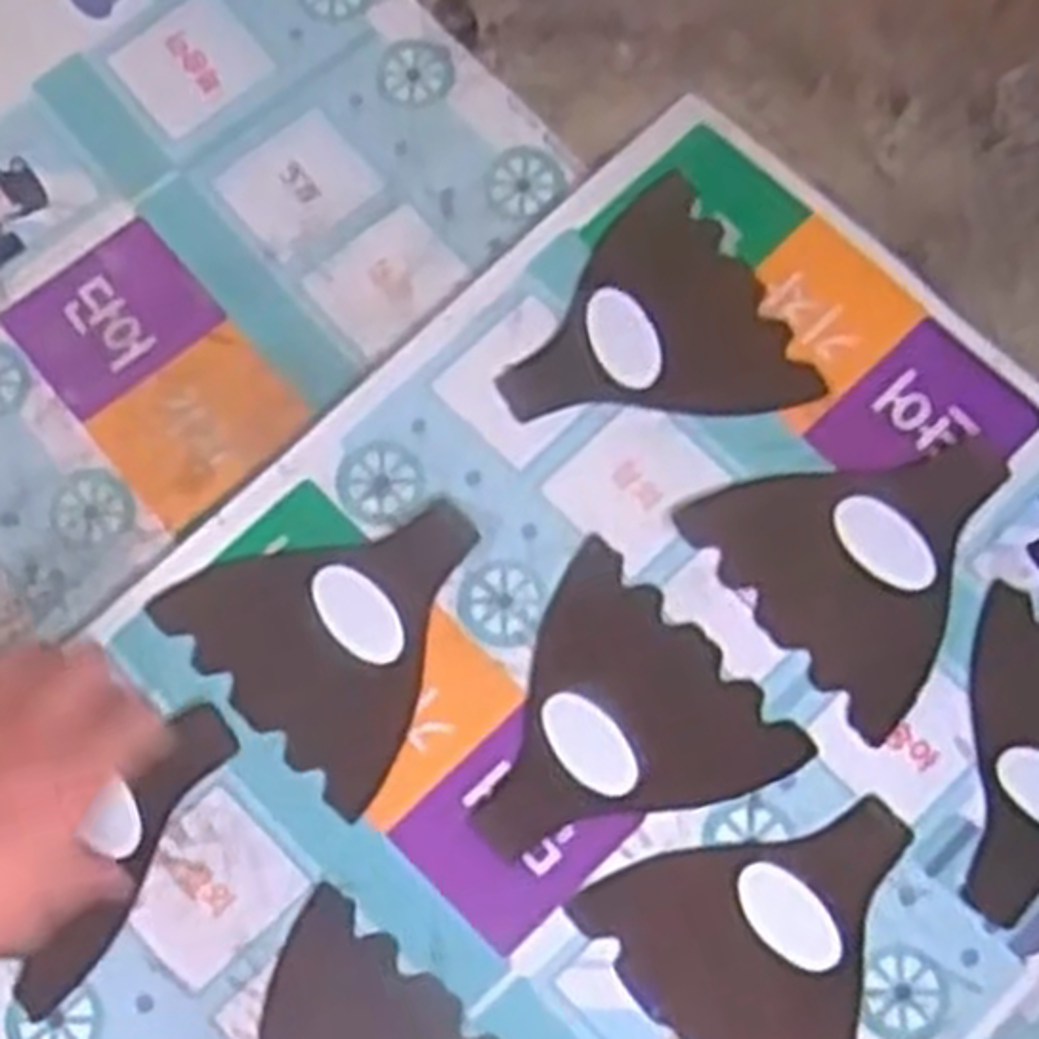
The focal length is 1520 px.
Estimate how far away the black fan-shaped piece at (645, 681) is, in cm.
63.5
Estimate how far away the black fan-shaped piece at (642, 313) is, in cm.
67.8
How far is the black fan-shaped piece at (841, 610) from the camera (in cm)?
65.0
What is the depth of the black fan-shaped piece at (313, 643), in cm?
65.1
